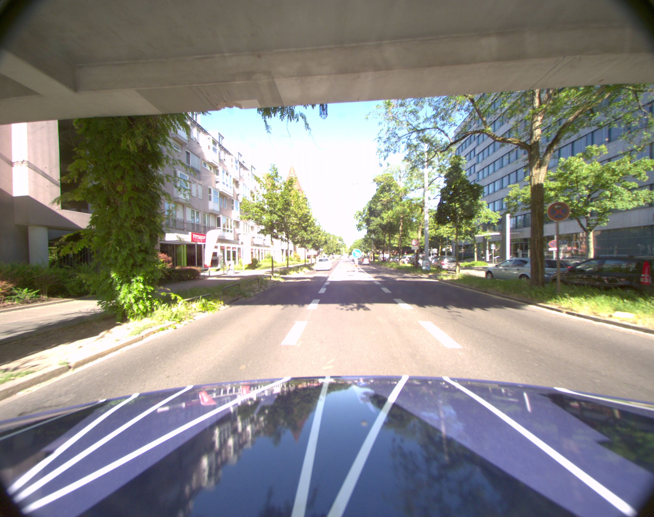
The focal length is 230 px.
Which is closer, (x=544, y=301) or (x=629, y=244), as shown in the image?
(x=544, y=301)

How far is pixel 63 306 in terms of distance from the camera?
7.48m

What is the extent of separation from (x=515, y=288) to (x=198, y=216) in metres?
26.3

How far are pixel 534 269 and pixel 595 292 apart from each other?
1.60 metres

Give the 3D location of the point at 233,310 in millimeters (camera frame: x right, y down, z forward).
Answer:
(-3217, 1668, 7820)

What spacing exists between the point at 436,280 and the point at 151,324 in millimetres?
14803

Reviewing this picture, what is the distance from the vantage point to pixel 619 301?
20.9 feet

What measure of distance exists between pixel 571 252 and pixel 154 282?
41804 millimetres

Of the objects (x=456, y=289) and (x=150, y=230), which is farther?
(x=456, y=289)

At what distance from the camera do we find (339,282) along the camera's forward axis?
14751mm

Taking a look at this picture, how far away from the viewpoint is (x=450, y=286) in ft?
41.6

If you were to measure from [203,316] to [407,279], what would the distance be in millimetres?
13097

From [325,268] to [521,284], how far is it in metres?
18.3

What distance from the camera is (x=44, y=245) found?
956 centimetres

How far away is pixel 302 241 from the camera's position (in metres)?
28.4

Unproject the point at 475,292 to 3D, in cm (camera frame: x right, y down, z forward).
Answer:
(664, 141, 1036)

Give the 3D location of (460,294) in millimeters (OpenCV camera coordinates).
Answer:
(5745, 1472, 9956)

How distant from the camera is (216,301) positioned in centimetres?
804

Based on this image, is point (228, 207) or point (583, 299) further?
point (228, 207)

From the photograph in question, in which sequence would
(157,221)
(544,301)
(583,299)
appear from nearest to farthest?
(157,221) < (583,299) < (544,301)

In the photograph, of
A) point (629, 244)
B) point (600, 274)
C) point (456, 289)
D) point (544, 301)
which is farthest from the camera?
point (629, 244)

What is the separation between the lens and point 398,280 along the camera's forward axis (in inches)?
616

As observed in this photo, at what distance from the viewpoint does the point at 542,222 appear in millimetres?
7918
